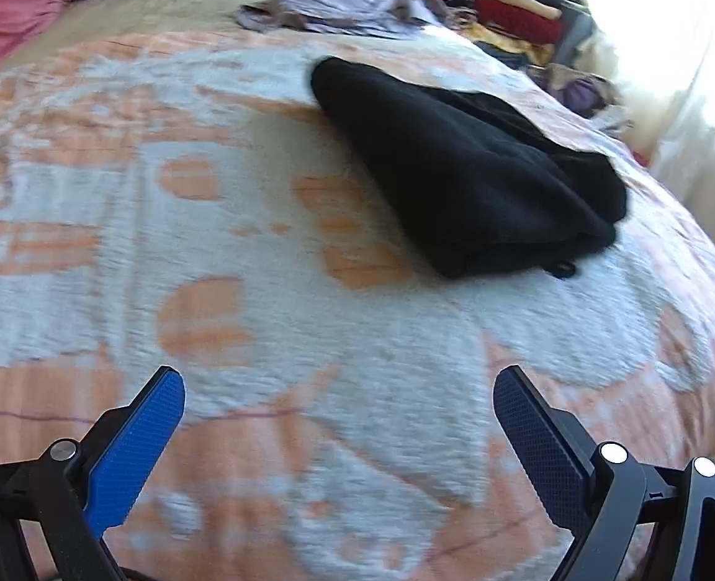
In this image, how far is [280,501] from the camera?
0.12 metres

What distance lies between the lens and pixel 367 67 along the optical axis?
283 mm

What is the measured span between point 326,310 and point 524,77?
0.78 meters

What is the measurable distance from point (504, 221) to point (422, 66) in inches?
18.60

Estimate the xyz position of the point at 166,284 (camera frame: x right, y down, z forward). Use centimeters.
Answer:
(-9.6, -0.2, 17.6)

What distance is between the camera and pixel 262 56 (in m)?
0.43

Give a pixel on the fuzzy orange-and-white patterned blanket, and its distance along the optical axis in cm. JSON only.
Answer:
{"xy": [226, 257], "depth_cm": 19.6}

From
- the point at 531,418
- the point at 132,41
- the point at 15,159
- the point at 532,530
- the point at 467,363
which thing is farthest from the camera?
the point at 132,41

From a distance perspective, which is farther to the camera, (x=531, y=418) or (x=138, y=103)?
(x=138, y=103)

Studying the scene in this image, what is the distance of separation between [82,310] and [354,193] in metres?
0.19

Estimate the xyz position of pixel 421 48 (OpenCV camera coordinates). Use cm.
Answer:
(14.3, -51.2, 69.0)

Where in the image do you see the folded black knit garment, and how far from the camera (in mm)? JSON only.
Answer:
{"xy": [468, 169], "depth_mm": 192}

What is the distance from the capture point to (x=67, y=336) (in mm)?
142

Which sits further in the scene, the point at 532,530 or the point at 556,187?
the point at 556,187

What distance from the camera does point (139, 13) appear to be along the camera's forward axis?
2.117 feet

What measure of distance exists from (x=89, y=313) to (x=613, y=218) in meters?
0.34

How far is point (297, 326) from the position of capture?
0.17 m

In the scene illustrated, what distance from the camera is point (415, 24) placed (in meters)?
0.73

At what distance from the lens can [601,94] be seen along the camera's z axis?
122.8cm
